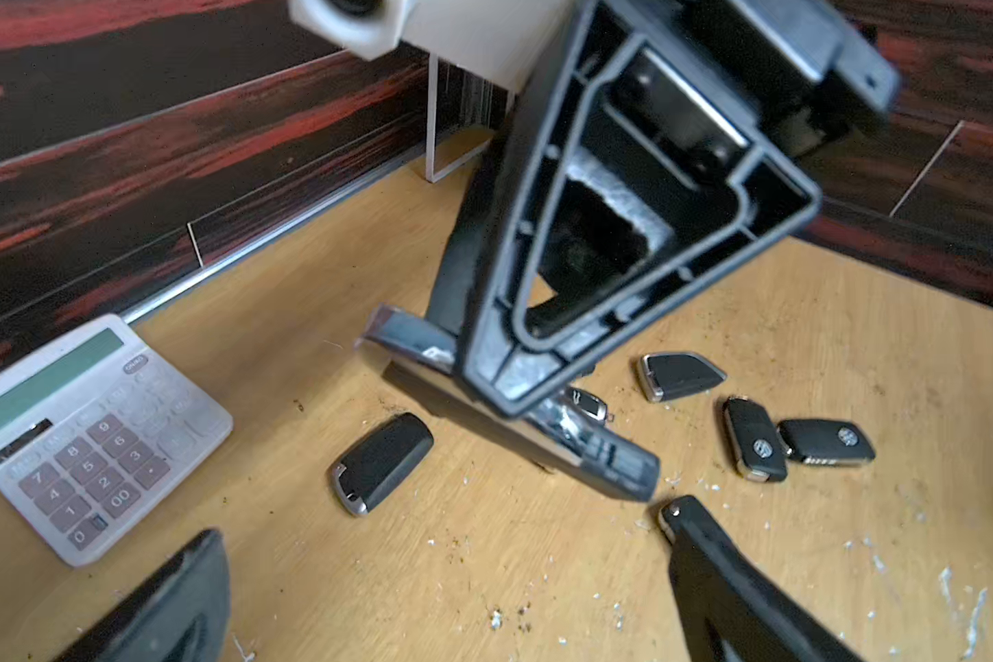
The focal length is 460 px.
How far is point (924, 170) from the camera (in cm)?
52.5
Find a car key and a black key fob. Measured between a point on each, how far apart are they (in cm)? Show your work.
Car key: at (819, 441), depth ≈ 35.7 cm
Black key fob: at (380, 461), depth ≈ 32.5 cm
Offset across the image ≈ 33.5 cm
Depth offset = 35.7 - 32.5 = 3.2 cm
Total distance = sqrt(offset across the image^2 + depth offset^2) = sqrt(33.5^2 + 3.2^2) = 33.7 cm
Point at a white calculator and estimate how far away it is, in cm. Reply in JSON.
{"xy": [92, 427], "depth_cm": 32.8}
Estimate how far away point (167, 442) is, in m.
0.33
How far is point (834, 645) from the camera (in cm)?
6.2
